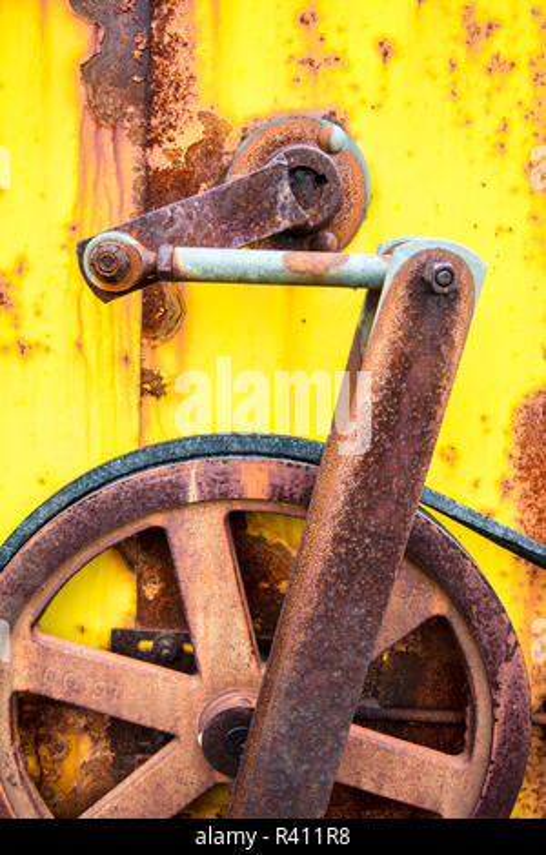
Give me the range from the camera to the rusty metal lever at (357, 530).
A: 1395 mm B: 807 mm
B
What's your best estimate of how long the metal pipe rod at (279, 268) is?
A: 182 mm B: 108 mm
A
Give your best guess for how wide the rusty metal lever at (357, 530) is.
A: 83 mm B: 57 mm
A
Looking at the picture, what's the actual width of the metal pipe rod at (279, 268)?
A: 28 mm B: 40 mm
A
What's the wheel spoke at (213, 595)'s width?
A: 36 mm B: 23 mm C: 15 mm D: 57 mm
D
